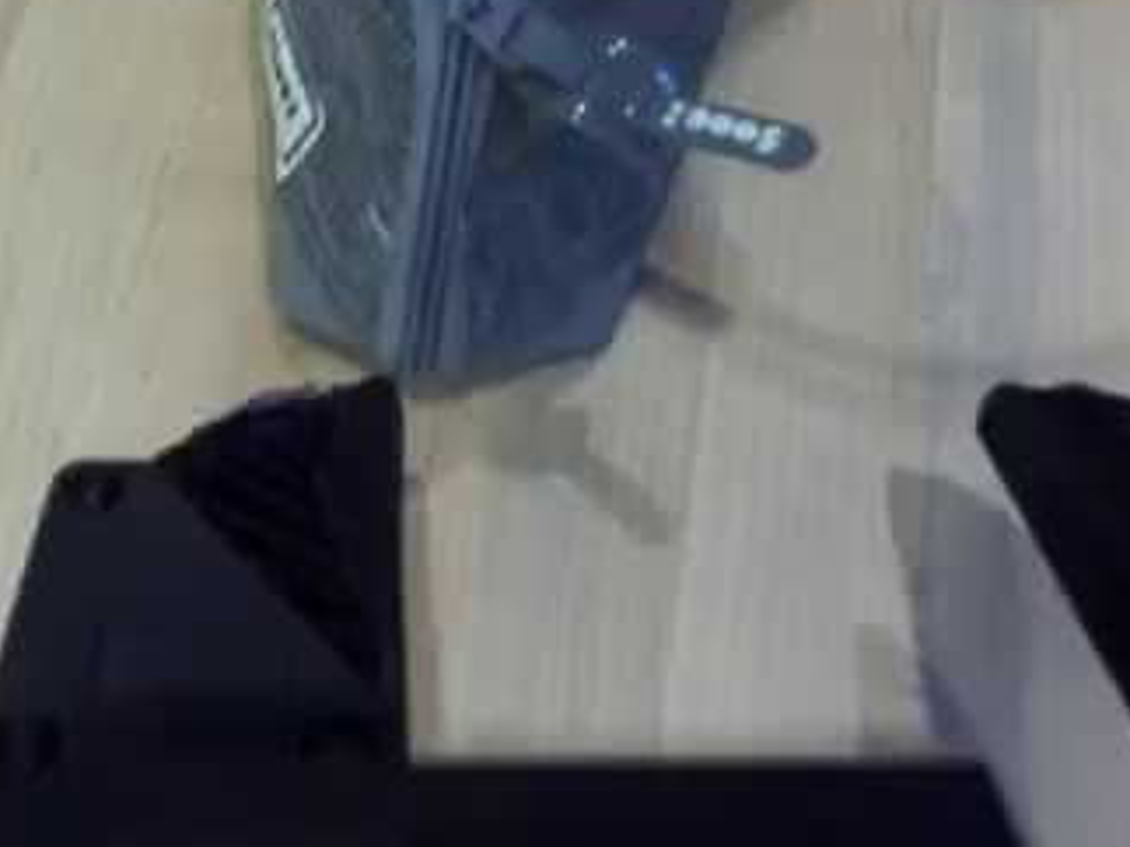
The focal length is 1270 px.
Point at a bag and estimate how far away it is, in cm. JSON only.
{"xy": [488, 89], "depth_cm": 21.7}
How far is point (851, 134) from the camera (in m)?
0.29
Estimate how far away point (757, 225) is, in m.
0.29
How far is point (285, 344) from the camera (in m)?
0.29
